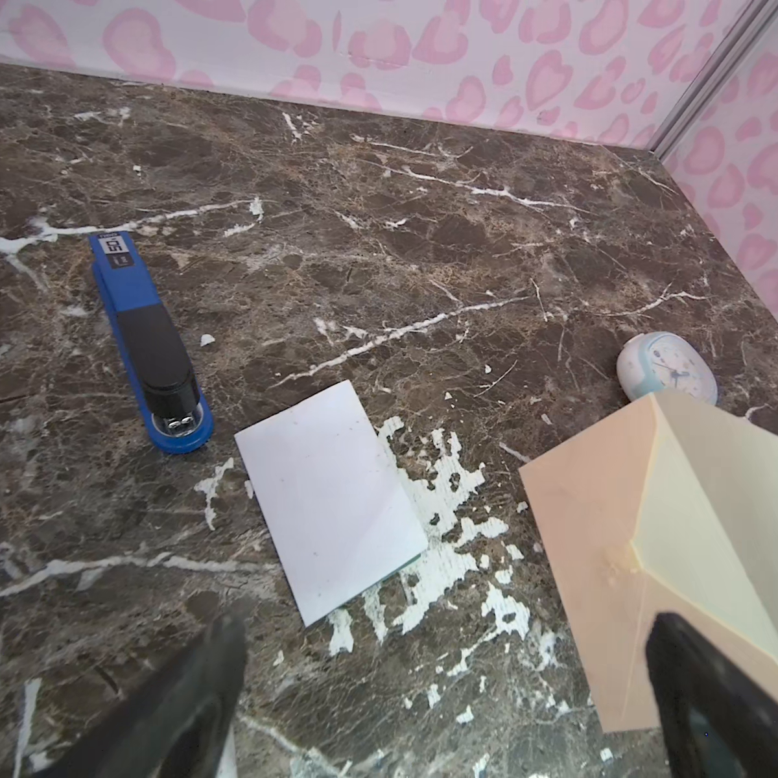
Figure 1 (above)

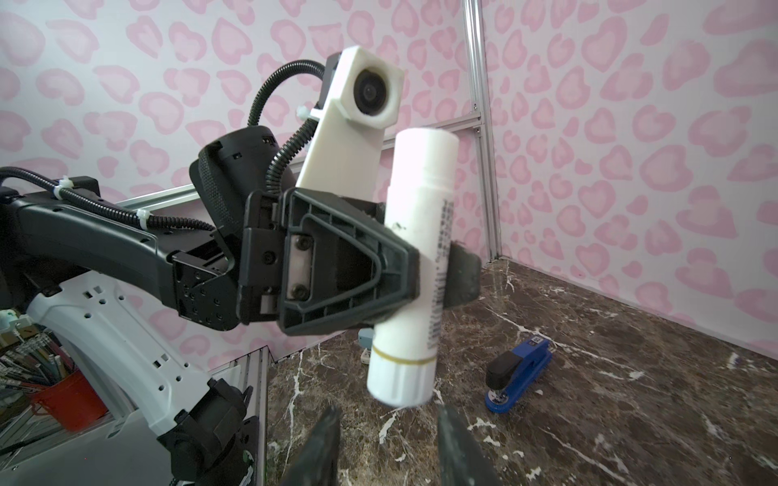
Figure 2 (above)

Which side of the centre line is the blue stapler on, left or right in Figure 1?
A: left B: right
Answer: A
